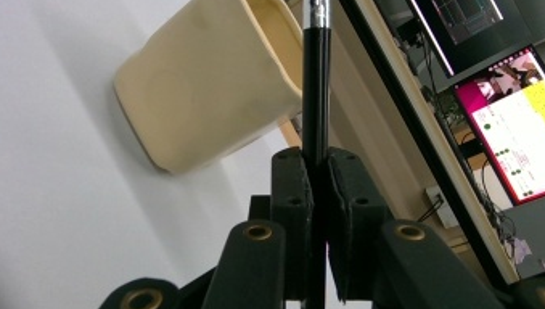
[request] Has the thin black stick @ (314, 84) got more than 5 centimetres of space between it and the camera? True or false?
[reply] true
